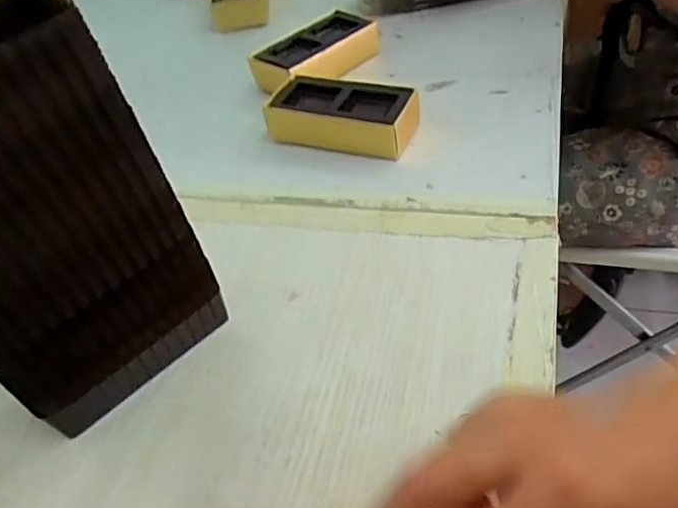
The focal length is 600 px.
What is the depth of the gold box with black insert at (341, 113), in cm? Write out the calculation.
Edge pixels: (264, 106), (418, 126)
Real size: about 12.7 cm
Size in the image = sqrt((418 - 264)^2 + (126 - 106)^2) = 155 px
Distance from the camera = focal length * real size / size in the image = 600 * 12.7 / 155 = 49.2 cm
